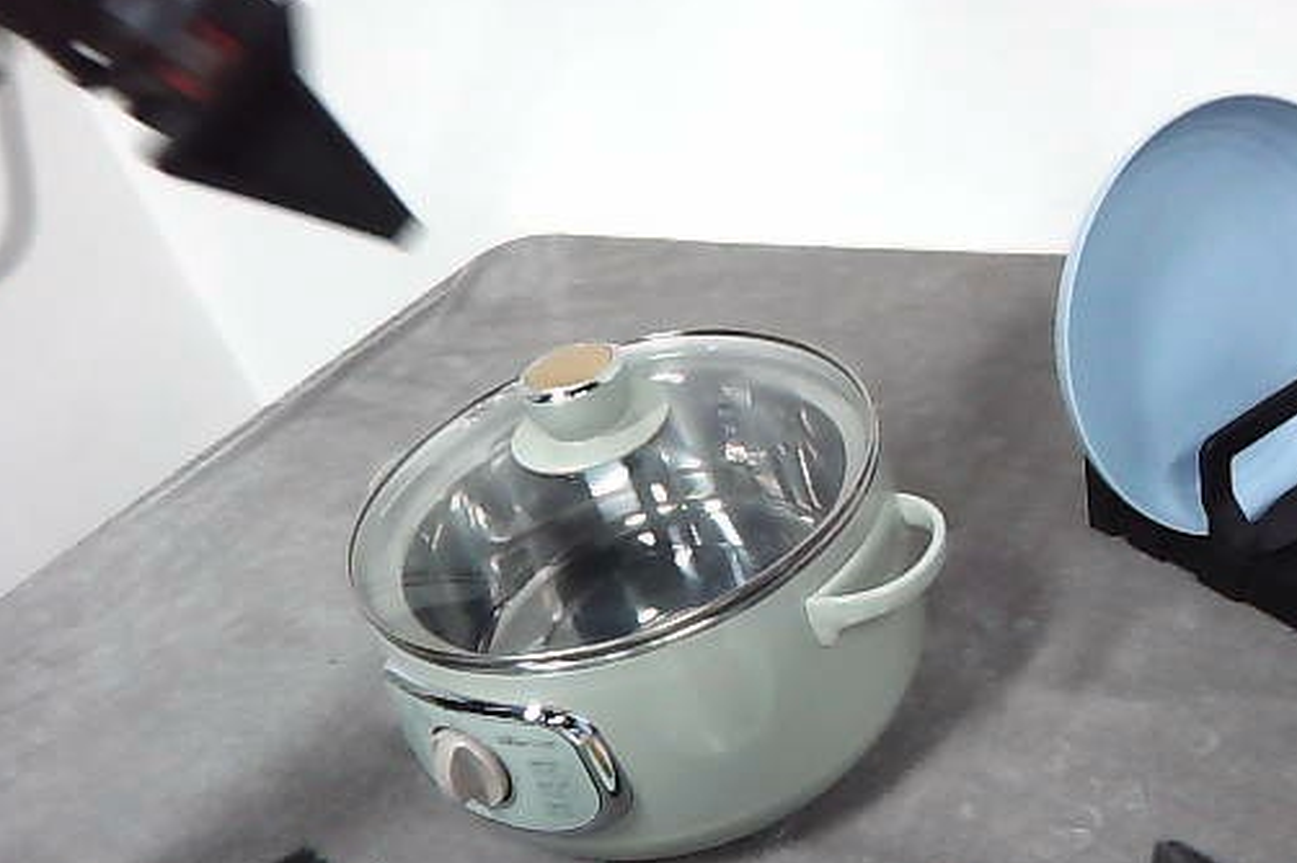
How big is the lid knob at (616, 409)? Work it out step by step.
Actual span: about 6.0 cm
Edges: (525, 409), (667, 409)
Span in the image = 667 - 525 = 142 px
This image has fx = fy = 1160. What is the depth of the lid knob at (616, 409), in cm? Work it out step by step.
Depth = focal length * actual span / span in the image = 1160 * 6.0 / 142 = 49.0 cm
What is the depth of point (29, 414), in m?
1.46
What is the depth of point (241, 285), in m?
1.53
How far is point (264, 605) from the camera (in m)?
0.77
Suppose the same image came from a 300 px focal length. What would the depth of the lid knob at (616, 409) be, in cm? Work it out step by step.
Depth = focal length * actual span / span in the image = 300 * 6.0 / 142 = 12.7 cm
